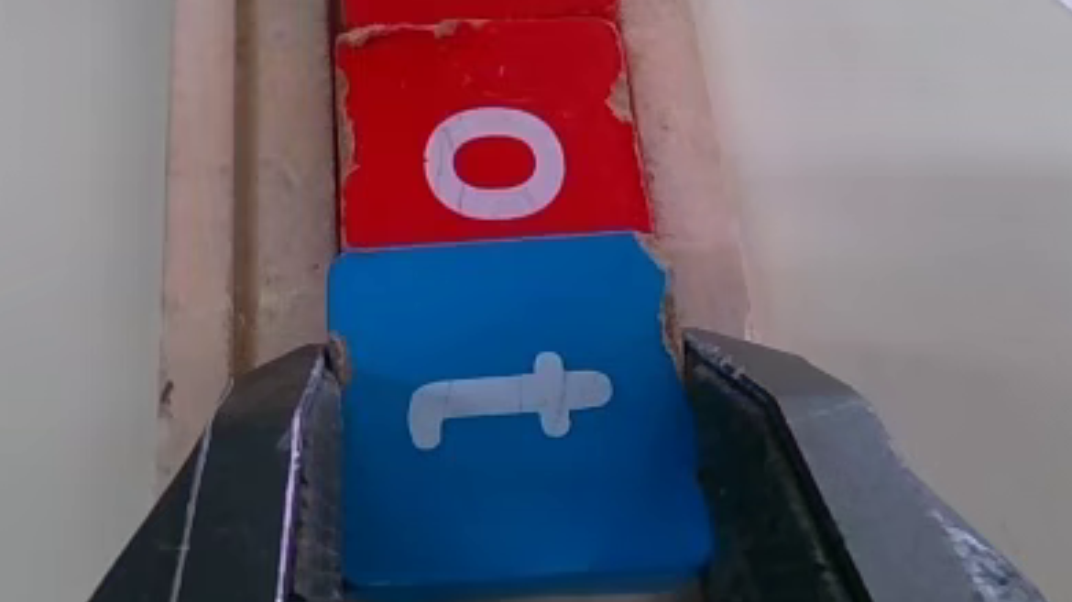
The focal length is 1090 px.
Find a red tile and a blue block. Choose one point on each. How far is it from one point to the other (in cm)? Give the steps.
Red tile: pixel (482, 130), depth: about 10.9 cm
Blue block: pixel (526, 487), depth: about 8.8 cm
Gap across the image: about 3.3 cm
Depth gap = 10.9 - 8.8 = 2.1 cm
Distance = sqrt(gap across the image^2 + depth gap^2) = sqrt(3.3^2 + 2.1^2) = 3.9 cm
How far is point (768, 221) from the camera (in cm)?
12.0
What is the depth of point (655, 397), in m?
0.091
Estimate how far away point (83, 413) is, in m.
0.112
